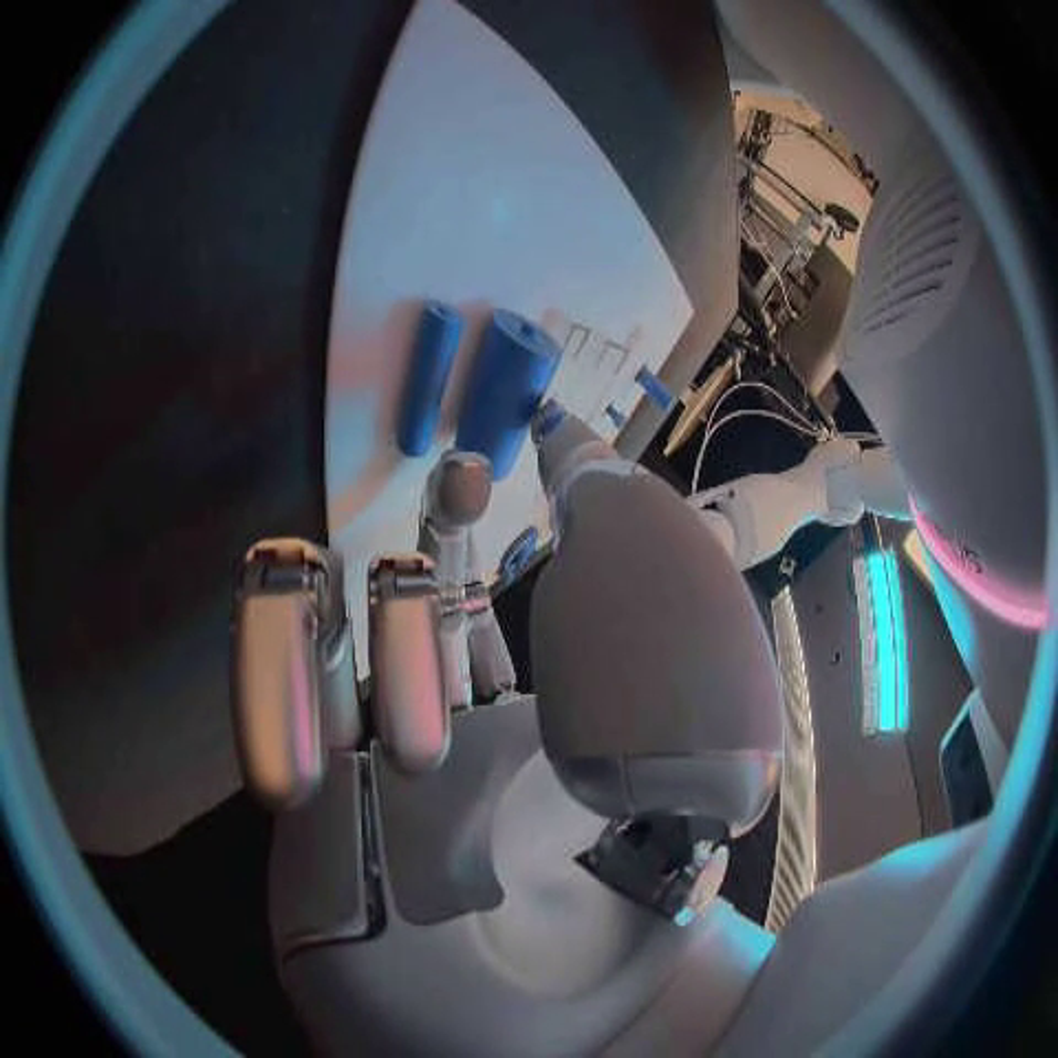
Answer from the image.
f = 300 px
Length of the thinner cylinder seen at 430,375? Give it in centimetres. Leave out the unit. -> 5.0
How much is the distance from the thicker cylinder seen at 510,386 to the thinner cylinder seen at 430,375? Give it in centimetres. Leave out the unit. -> 3.3
